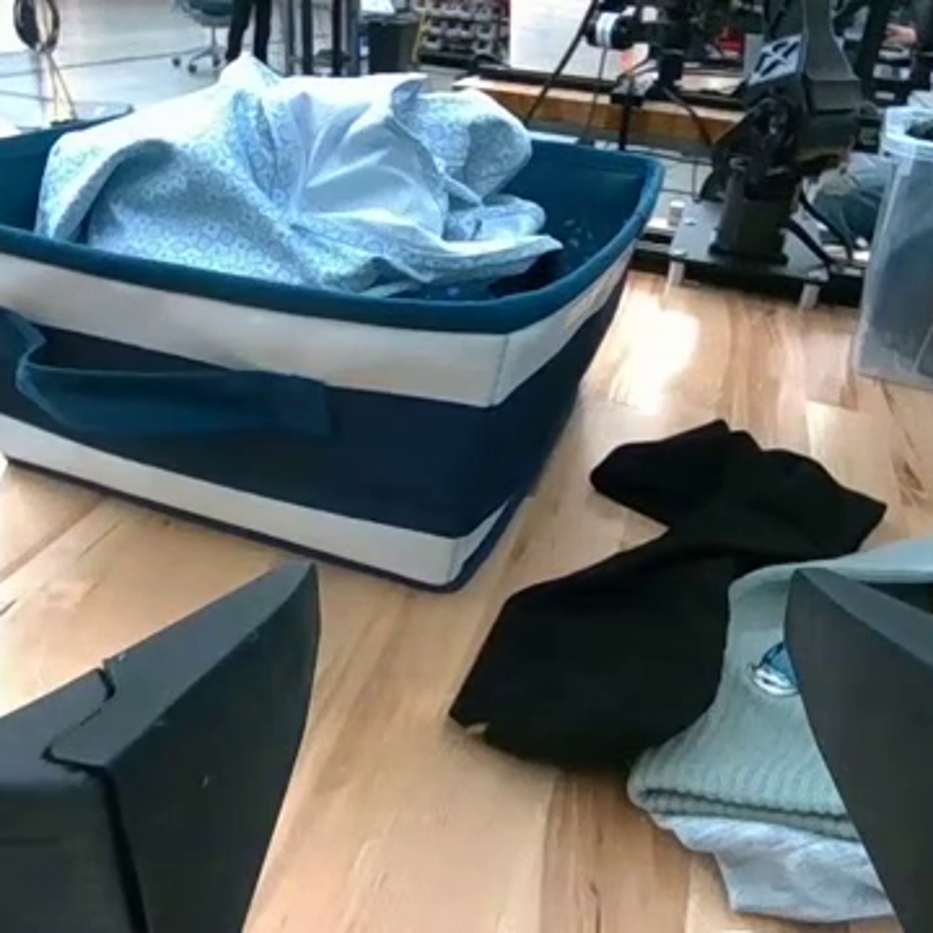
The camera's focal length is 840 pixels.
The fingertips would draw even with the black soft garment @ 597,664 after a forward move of 6.0 in.
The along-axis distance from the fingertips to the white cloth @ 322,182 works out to 11.0 in.
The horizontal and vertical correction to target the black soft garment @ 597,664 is 1.2 in to the right and 4.1 in down.
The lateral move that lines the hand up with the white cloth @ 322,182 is 3.1 in to the left.
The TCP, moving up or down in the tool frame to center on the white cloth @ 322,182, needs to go 2.0 in up.
